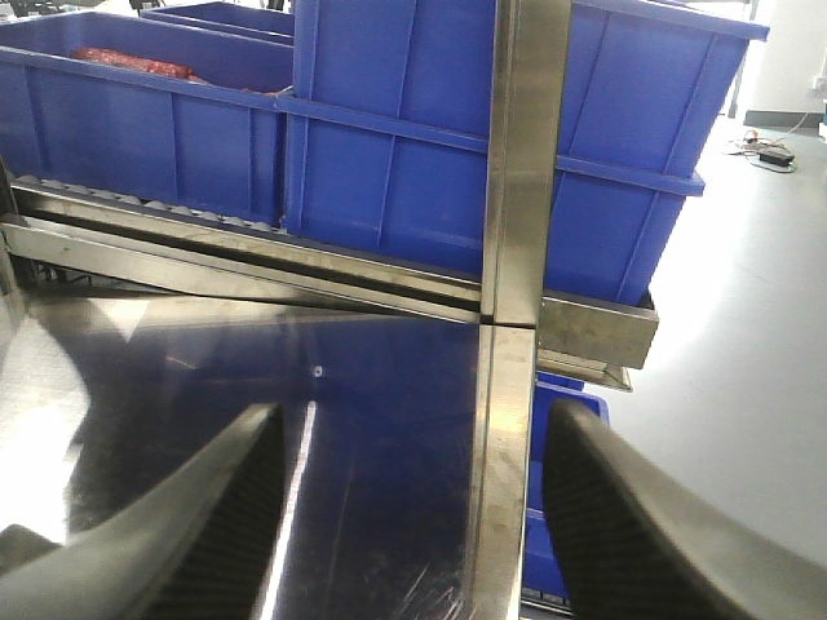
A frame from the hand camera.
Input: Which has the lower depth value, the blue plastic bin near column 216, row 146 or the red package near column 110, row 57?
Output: the blue plastic bin
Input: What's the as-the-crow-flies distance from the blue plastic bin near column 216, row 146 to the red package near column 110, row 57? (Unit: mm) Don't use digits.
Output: three hundred sixty-five millimetres
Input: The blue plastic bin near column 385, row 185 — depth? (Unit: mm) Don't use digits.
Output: seven hundred forty-five millimetres
